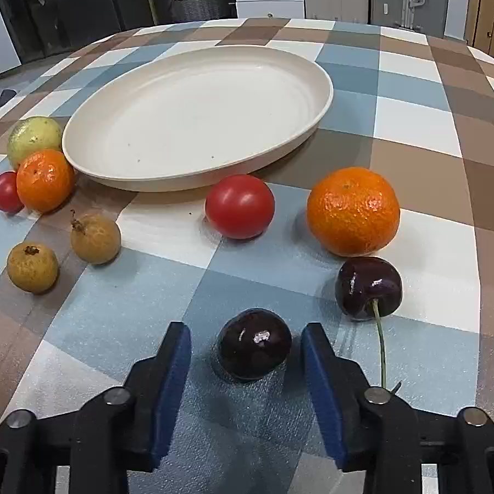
Prompt: Planning a pinch grasp: is the tomato seen at column 238, row 206 narrower than the 43 mm finger gap? Write 1 for yes and 0 for no.
Response: 1

Prompt: Compute the depth of the dark cherry seen at column 254, row 342 in camera coordinates.
Response: 110 mm.

Prompt: Looking at this photo, what's the depth of the white plate seen at column 199, row 117?
Response: 238 mm.

